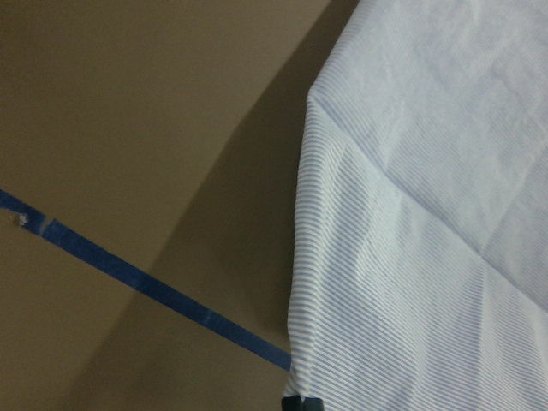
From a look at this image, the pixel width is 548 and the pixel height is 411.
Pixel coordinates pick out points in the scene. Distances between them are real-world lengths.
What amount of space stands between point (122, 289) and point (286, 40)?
16.6 cm

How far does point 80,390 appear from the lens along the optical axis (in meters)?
0.200

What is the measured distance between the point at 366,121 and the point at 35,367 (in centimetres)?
22.4

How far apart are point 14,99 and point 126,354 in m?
0.135

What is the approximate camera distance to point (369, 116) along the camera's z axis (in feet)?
0.817

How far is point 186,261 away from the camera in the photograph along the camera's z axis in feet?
0.724

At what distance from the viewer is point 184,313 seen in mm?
219

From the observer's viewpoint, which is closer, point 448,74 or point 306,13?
point 306,13

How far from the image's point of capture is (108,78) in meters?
0.195

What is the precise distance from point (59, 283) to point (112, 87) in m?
0.100

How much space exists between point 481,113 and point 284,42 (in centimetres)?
16.6

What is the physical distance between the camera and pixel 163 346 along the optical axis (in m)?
0.216

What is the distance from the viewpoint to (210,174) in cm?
22.1

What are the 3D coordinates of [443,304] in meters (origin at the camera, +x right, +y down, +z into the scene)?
(0.117, 0.067, 0.276)

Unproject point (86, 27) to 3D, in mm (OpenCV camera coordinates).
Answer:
(-90, -86, 189)

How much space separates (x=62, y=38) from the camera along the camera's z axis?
0.608ft

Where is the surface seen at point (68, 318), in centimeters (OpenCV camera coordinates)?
(-10.2, 5.5, 19.7)

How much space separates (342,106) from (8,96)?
0.561 feet

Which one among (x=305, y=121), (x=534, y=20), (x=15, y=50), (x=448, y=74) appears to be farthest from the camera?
(x=534, y=20)

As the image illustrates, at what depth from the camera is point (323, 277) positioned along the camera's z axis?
0.708 ft

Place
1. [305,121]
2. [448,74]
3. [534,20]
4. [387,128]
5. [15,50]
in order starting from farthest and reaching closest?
[534,20] → [448,74] → [387,128] → [305,121] → [15,50]

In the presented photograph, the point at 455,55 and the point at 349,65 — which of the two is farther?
the point at 455,55

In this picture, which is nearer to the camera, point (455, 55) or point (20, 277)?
point (20, 277)
